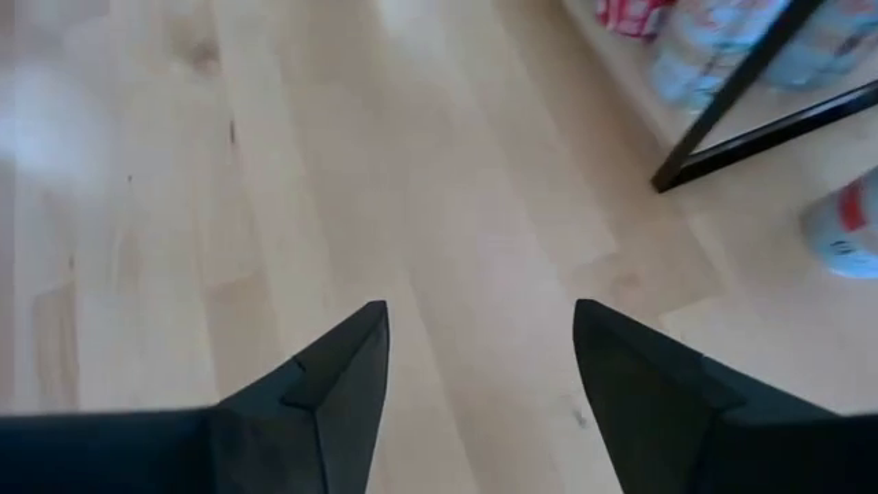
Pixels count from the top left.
Question: the canned beverage @ x=840, y=221 less than 5 in from the end effector fingertips
Write 1 for yes and 0 for no.
Answer: 0

